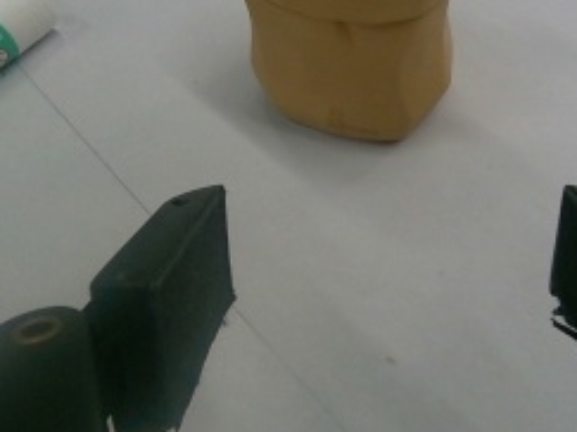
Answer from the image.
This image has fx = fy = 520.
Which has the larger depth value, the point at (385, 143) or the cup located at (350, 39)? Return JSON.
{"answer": "point at (385, 143)"}
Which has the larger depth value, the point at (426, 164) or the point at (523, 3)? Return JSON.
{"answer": "point at (523, 3)"}
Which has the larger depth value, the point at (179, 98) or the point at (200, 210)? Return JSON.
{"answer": "point at (179, 98)"}
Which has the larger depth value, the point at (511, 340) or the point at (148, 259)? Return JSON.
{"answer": "point at (511, 340)"}
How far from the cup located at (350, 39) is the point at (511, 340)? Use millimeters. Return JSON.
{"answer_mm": 113}
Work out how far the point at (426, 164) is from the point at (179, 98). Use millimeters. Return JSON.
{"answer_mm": 112}
